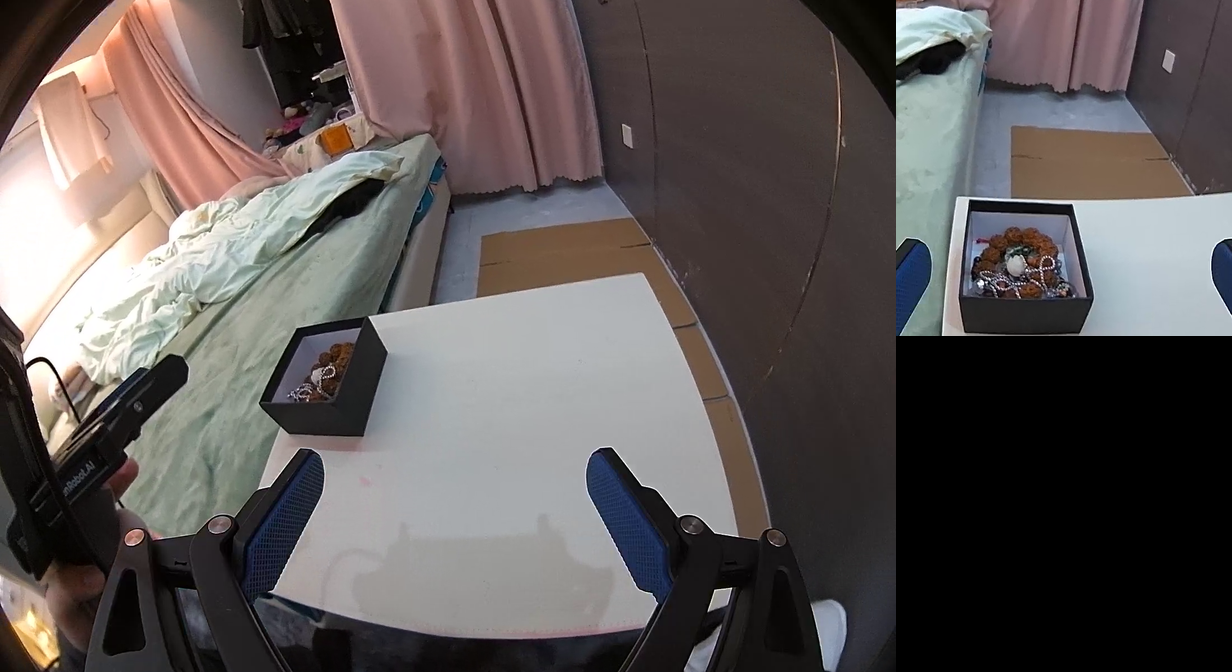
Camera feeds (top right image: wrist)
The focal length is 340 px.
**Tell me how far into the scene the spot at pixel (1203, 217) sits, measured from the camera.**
43 centimetres

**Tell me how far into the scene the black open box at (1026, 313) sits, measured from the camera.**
25 centimetres

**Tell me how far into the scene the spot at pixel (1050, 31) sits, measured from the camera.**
159 centimetres

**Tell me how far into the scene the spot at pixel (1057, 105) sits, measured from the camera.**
173 centimetres

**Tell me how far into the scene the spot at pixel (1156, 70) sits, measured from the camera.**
154 centimetres

